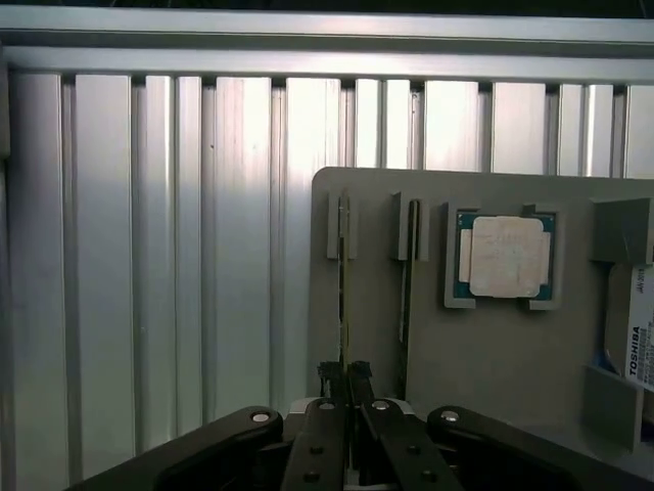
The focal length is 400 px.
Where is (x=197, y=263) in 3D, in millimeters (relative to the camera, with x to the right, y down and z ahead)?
(-74, 7, 233)

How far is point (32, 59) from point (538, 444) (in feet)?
0.97

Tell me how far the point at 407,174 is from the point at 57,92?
0.20 meters

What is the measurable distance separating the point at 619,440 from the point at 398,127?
0.664ft

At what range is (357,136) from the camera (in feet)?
0.76

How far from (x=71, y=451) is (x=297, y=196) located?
20.2cm

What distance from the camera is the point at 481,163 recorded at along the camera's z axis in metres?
0.23

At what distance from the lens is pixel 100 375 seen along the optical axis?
0.23 metres

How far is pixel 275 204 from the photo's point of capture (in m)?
0.23

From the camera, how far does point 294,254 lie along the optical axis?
232mm

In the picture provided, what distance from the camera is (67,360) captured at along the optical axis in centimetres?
23.3

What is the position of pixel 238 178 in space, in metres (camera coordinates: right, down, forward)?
(-0.050, -0.041, 0.232)

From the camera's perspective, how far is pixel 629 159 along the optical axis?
0.769 feet

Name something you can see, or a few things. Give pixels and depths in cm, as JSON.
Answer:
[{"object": "Toshiba drive", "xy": [641, 343], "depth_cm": 19.9}, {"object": "processor chip", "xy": [506, 257], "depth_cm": 21.5}]

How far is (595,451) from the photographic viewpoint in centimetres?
23.4
